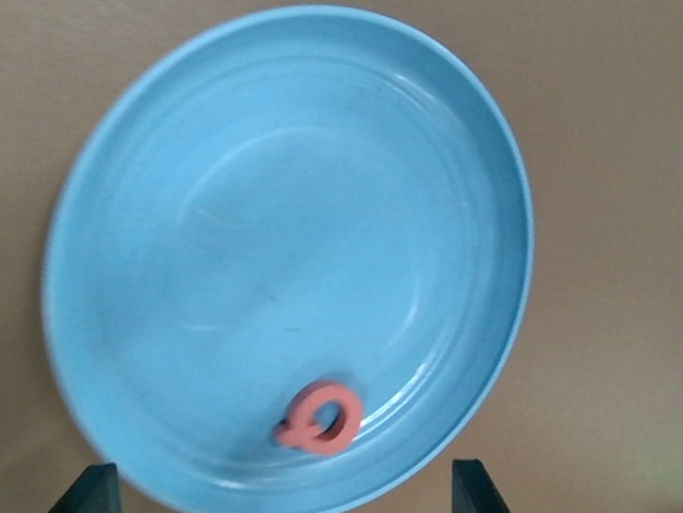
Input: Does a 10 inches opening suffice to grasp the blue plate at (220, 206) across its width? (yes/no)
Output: Yes
